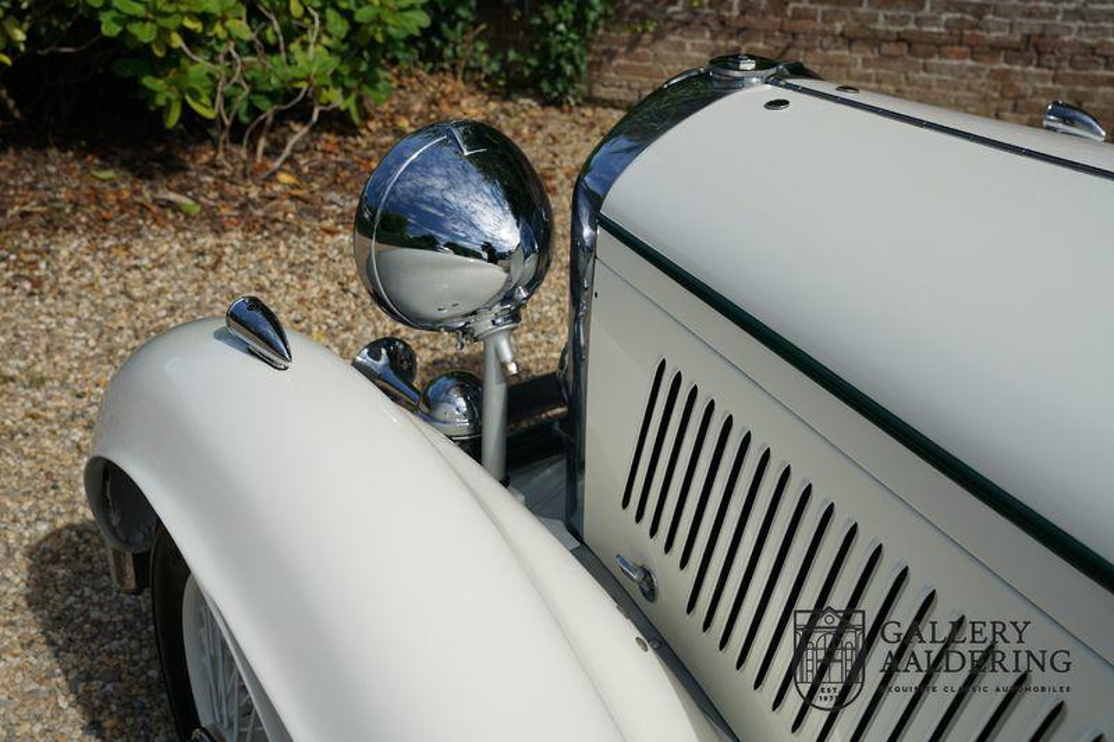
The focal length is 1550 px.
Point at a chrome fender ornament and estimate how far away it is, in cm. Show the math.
Pixel: (259, 330)
Endpoints: (234, 301), (288, 366)
Span in pixels = √((288 − 234)² + (366 − 301)²) = 85 px
Physical span ≈ 7.4 cm
Depth = focal length × physical span / span in pixels = 1550 × 7.4 / 85 = 134.9 cm
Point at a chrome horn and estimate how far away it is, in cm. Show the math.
Pixel: (429, 403)
Endpoints: (361, 350), (479, 423)
Span in pixels = √((479 − 361)² + (423 − 350)²) = 139 px
Physical span ≈ 14.2 cm
Depth = focal length × physical span / span in pixels = 1550 × 14.2 / 139 = 158.3 cm
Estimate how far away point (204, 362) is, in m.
1.36
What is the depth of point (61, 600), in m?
1.84
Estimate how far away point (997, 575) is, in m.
1.07
